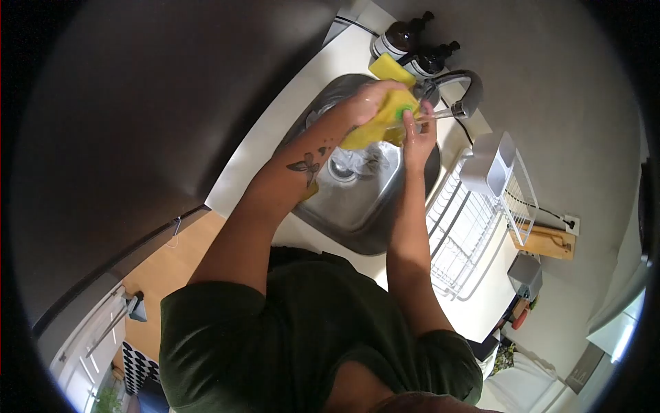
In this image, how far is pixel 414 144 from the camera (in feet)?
1.136

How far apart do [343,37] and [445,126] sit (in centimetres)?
36.4

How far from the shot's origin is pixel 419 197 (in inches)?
14.72

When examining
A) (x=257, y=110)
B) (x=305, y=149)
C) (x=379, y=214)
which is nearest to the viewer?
(x=305, y=149)

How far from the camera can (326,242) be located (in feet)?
1.575

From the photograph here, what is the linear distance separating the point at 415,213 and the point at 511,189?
0.609 metres

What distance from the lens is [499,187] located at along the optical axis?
0.347 metres

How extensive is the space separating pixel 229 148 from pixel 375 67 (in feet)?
1.202

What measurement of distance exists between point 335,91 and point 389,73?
17.6 centimetres

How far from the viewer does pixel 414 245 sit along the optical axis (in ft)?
1.187

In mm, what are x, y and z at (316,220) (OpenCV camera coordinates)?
(-45, 26, 632)

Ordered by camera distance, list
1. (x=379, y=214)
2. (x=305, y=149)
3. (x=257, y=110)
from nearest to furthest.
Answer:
(x=305, y=149), (x=257, y=110), (x=379, y=214)

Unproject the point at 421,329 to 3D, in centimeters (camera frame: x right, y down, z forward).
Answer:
(13.2, 17.5, 25.8)

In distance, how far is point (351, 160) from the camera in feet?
2.104

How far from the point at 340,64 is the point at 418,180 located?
0.320 meters

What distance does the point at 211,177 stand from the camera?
0.384 metres

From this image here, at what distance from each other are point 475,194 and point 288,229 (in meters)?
0.569

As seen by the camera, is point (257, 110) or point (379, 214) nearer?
point (257, 110)

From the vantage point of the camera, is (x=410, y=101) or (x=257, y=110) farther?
(x=257, y=110)

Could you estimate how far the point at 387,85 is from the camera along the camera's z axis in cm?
29.3

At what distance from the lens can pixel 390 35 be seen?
12.41 inches

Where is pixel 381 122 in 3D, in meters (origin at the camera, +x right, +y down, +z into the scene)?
(0.094, -0.170, 0.370)
